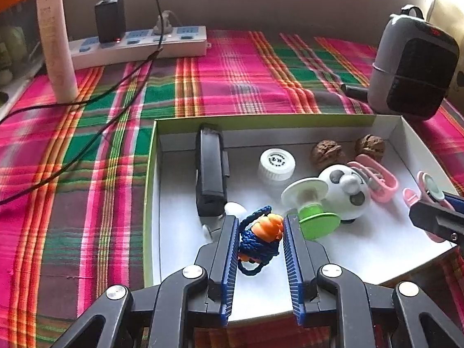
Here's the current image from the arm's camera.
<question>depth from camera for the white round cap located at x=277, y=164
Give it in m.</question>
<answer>About 0.185 m from the camera.</answer>
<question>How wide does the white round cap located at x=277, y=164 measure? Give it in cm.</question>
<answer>2.6 cm or so.</answer>
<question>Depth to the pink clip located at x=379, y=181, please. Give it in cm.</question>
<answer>Close to 19.0 cm.</answer>
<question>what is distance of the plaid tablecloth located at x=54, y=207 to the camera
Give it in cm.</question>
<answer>The depth is 15.0 cm.</answer>
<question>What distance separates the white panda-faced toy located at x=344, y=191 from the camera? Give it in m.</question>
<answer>Close to 0.177 m.</answer>
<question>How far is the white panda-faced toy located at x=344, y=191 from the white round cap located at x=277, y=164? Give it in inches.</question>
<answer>roughly 2.1 in</answer>
